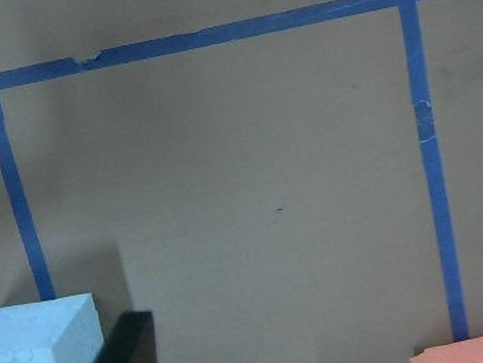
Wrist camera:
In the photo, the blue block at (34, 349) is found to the left of the gripper.
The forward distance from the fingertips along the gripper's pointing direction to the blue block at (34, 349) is 16.9 centimeters.
